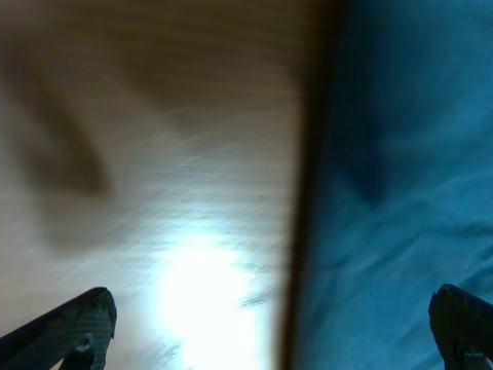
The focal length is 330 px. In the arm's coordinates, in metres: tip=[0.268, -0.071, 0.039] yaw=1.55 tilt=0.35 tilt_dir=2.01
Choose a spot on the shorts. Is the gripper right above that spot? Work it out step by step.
Shorts: pixel (456, 164)
Going straight down, the gripper lands at: (233, 229)
Gap right in the picture ≈ 0.115 m
Gap up in the picture ≈ 0.021 m
Picture right, in the arm's axes = (cos(yaw), sin(yaw)) = (cos(1.55), sin(1.55)) = (0.021, 1.000)
Picture up, in the arm's axes = (-sin(yaw), cos(yaw)) = (-1.000, 0.021)
Move = gap right * picture right + gap up * picture up = 0.115 * (0.021, 1.000) + 0.021 * (-1.000, 0.021) = (-0.019, 0.115) m
Goal = tip + move = (0.268, -0.071) + (-0.019, 0.115) = (0.249, 0.044) m
Distance to move = sqrt((-0.019)^2 + 0.115^2) = 0.117 m
Lined up (within 0.02 m)? 0.117 >= 0.02, so no
